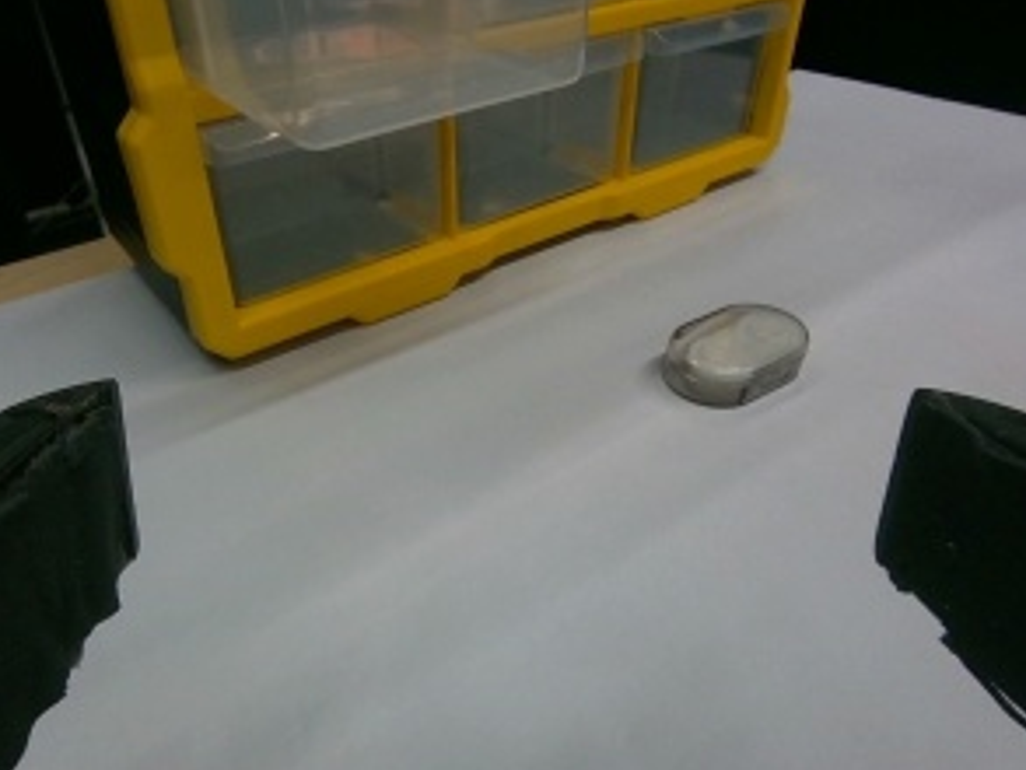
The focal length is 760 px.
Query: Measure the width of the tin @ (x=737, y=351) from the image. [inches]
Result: 2.3 in
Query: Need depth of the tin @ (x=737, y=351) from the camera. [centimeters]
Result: 30.9 cm
